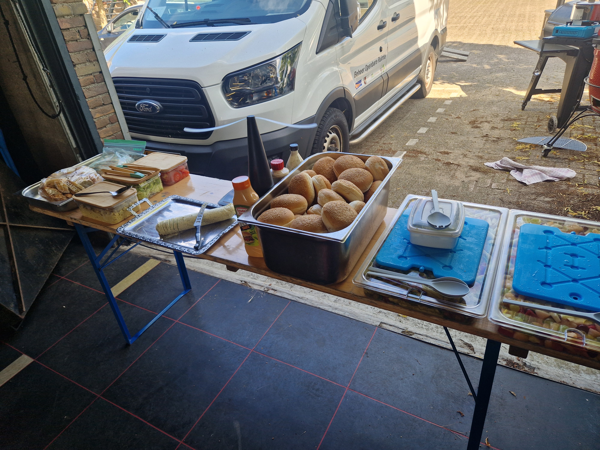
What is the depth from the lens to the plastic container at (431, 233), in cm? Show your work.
Opposite edges: (407, 223), (464, 223)
Actual size across the view ~ 16.7 cm
Size in pixels = 464 - 407 = 57 px
Focal length ~ 400 px
Depth = focal length * actual size / size in pixels = 400 * 16.7 / 57 = 117.2 cm
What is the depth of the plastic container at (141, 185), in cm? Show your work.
Opposite edges: (104, 178), (160, 178)
Actual size across the view ~ 25.5 cm
Size in pixels = 160 - 104 = 56 px
Depth = focal length * actual size / size in pixels = 400 * 25.5 / 56 = 182.1 cm
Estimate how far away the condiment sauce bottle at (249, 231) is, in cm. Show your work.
Opposite edges: (245, 175), (249, 256)
Actual size across the view ~ 25.4 cm
Size in pixels = sqrt((249 - 245)**2 + (256 - 175)**2) = 81 px
Depth = focal length * actual size / size in pixels = 400 * 25.4 / 81 = 125.4 cm
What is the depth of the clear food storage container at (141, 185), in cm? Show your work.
Opposite edges: (102, 176), (160, 179)
Actual size across the view ~ 26.4 cm
Size in pixels = sqrt((160 - 102)**2 + (179 - 176)**2) = 58 px
Depth = focal length * actual size / size in pixels = 400 * 26.4 / 58 = 182.1 cm
